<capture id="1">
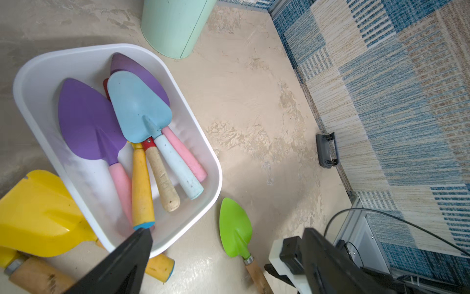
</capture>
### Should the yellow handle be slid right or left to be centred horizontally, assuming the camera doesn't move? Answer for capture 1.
right

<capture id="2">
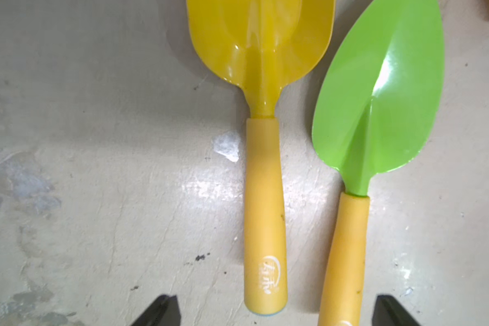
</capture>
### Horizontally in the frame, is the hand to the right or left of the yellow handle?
left

